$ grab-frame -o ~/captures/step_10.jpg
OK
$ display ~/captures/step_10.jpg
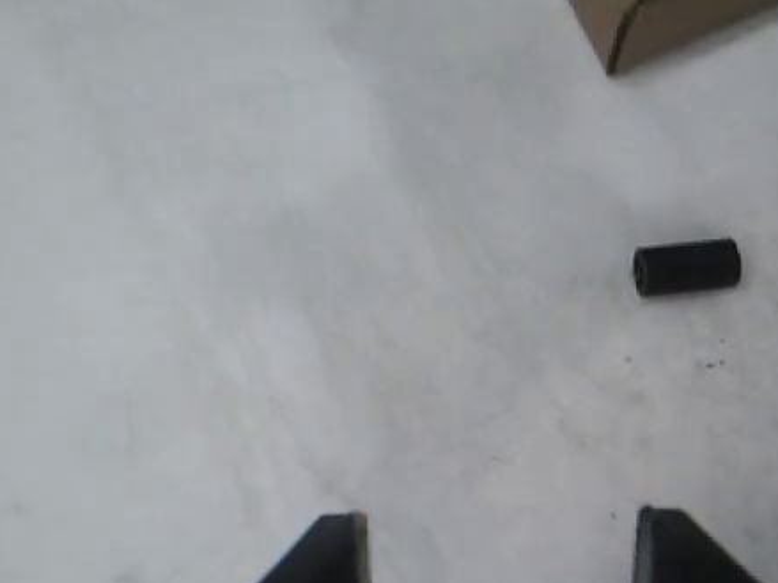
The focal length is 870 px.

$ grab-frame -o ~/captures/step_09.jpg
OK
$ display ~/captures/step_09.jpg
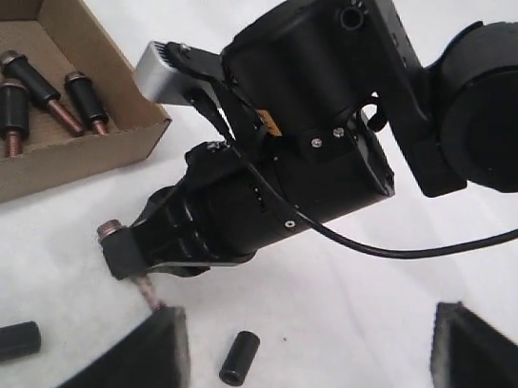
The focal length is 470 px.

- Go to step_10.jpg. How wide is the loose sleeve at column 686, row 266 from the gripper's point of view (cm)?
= 2
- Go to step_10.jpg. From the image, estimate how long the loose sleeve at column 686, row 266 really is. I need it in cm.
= 4
